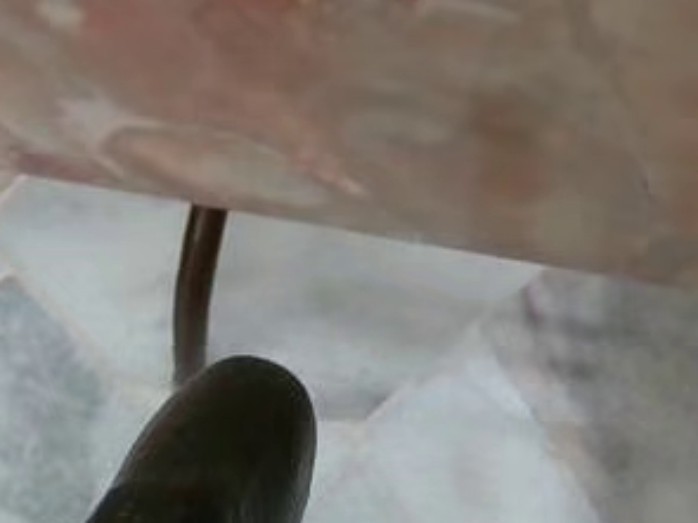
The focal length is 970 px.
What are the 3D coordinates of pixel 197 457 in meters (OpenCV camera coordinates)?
(-0.013, 0.017, 0.081)

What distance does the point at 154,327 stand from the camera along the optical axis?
703 mm

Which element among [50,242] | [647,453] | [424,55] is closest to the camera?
[424,55]

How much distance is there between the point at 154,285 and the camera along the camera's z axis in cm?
71.3

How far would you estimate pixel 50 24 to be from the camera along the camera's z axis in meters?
0.37

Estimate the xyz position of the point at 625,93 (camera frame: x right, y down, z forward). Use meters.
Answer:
(0.098, -0.059, 0.335)

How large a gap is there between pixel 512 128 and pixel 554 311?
1.162 feet

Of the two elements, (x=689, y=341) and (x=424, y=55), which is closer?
(x=424, y=55)

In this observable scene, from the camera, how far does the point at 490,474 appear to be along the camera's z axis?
2.164ft

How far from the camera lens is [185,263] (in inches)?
22.82

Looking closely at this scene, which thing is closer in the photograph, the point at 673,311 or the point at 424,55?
the point at 424,55

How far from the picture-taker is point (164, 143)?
433 millimetres

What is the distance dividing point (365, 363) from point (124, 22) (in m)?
0.38

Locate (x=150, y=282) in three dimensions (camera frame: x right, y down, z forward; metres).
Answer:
(-0.139, 0.018, 0.714)

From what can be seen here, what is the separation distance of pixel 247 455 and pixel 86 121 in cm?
36.5

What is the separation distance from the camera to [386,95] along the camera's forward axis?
1.196ft

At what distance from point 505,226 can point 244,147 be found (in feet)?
0.39

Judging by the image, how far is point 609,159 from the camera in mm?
374

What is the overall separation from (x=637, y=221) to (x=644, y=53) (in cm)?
11.7

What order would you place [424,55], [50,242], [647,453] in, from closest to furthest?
[424,55], [647,453], [50,242]

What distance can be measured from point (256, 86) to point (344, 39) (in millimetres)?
52

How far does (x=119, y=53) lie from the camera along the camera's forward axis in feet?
1.24
